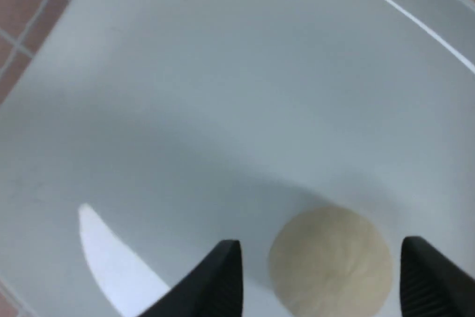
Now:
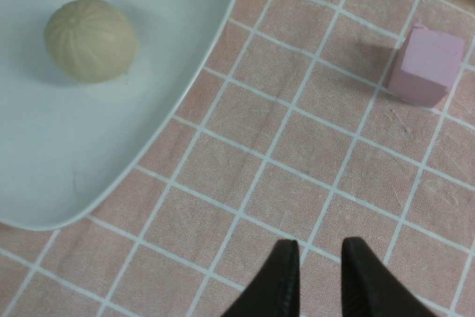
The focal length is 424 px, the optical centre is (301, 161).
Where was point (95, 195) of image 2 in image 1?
out of view
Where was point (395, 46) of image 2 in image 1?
out of view
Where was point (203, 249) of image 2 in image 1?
out of view
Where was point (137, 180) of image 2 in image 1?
out of view
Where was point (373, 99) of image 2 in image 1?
out of view
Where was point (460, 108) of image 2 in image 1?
out of view
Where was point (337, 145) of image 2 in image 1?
out of view
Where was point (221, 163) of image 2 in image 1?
out of view
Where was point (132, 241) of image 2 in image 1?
out of view
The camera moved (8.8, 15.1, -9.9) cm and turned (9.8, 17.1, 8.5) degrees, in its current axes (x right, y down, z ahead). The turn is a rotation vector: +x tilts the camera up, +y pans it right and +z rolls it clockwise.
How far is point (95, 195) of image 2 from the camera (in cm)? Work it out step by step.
Same point in image 1: out of view, so can't triangulate
Depth by eye ≈ 25.8 cm
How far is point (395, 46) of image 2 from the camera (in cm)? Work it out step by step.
Same point in image 1: out of view, so can't triangulate
Depth by eye ≈ 31.1 cm
